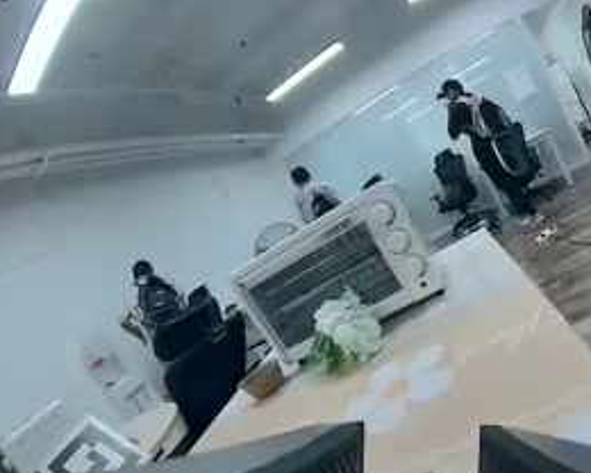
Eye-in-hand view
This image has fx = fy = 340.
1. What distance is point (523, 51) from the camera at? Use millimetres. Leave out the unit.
3645
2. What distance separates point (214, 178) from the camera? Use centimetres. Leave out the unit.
505.8
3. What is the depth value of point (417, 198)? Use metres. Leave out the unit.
4.848
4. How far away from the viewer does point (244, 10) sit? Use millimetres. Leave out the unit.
3908
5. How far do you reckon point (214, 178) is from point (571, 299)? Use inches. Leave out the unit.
182.2
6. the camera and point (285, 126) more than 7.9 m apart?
No.
